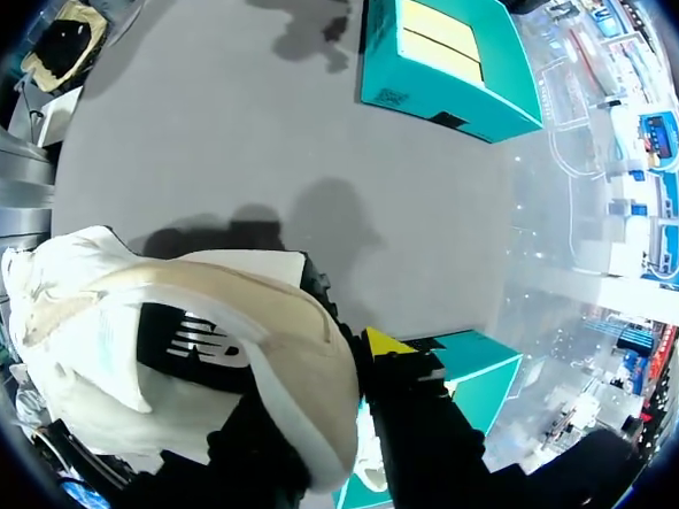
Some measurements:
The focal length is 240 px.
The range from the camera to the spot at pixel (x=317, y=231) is 0.345m.
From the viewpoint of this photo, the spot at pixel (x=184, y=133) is 0.280m away.
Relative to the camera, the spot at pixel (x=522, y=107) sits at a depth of 0.291m.
